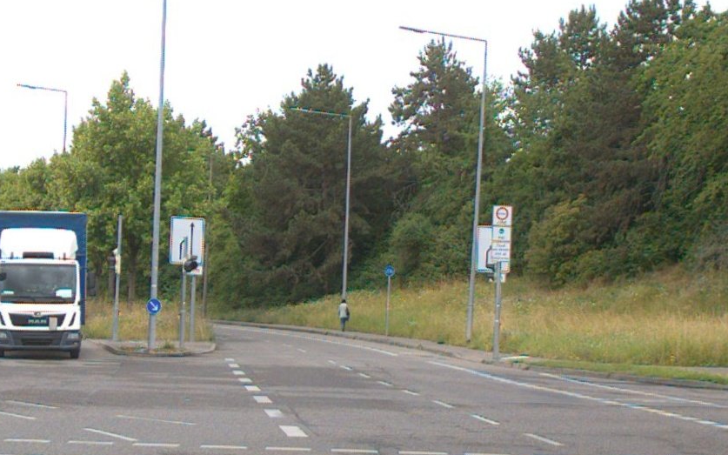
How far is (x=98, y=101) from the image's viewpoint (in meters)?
59.3

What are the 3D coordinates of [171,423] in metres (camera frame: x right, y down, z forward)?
(-2.42, 2.35, 17.52)

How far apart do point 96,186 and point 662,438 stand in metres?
44.0

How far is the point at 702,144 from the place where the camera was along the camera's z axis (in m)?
59.7

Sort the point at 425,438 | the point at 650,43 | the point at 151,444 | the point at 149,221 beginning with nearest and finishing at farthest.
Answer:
1. the point at 151,444
2. the point at 425,438
3. the point at 149,221
4. the point at 650,43

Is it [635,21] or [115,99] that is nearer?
[115,99]

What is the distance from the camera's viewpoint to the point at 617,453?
15240mm

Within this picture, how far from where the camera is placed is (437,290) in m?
75.6

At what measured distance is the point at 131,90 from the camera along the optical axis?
60414mm

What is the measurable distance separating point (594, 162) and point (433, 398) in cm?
4605

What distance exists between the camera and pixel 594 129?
69.7 meters

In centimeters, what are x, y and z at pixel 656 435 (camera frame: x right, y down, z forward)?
(355, 243, 1750)

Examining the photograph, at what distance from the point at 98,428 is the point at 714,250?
131 ft

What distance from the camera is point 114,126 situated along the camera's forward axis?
5902 centimetres

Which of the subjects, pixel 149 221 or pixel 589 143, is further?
pixel 589 143

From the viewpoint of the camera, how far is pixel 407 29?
53745 millimetres

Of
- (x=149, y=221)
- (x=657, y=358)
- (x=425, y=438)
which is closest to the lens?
(x=425, y=438)

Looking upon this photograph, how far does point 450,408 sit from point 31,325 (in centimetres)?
1686

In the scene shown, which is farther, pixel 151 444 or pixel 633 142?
pixel 633 142

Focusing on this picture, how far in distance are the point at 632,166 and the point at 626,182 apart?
14.7 feet

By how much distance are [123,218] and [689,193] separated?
27035 millimetres

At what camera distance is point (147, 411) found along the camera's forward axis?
64.2 feet

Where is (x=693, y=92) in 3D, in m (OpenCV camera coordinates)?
(13.68, -5.32, 60.62)
